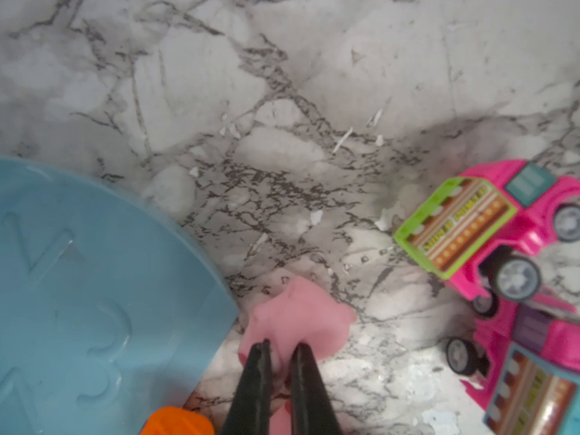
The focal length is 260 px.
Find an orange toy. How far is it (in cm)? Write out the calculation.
Location: (171, 421)
Endpoints: (147, 420), (209, 420)
Size in pixels = 209 - 147 = 62 px
True size ≈ 2.5 cm
Distance from the camera = focal length * true size / size in pixels = 260 * 2.5 / 62 = 10.5 cm
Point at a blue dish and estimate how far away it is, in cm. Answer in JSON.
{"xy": [67, 312], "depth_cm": 10.9}
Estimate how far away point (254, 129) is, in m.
0.103
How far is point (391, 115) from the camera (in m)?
0.102
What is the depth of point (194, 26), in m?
0.100
